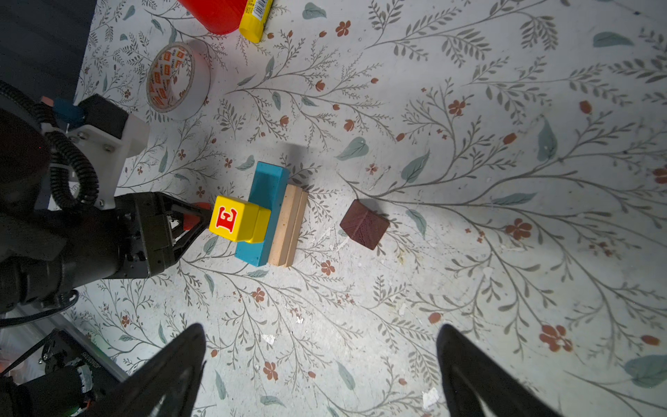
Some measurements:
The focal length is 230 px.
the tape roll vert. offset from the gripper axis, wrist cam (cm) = 8.3 up
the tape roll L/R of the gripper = left
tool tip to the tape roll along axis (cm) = 31.7
